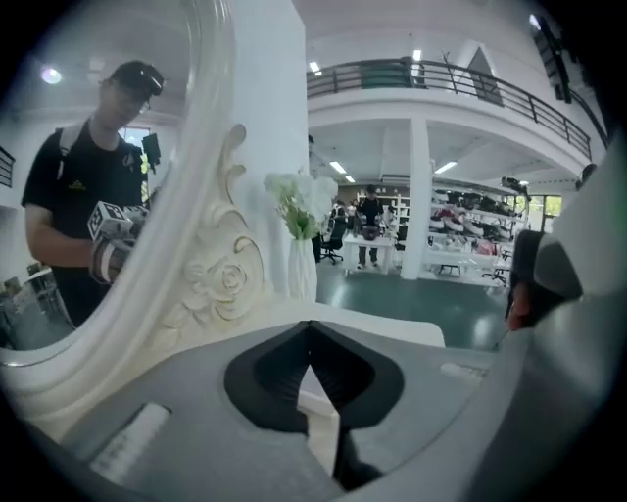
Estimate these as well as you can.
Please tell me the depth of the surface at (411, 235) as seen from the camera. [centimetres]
201.8
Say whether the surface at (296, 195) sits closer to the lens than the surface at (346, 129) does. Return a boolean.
True
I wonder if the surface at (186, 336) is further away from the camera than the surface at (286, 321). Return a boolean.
False
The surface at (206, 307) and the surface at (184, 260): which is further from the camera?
surface at (206, 307)
